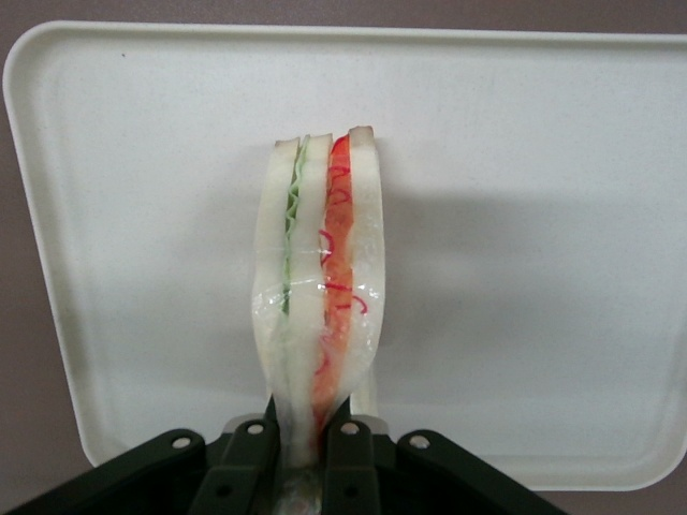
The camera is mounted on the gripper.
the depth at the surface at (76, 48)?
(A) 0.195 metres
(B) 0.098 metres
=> A
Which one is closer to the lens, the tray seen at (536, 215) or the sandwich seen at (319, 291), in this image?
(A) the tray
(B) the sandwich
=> B
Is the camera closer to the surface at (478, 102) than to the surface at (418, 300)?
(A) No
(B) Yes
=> B
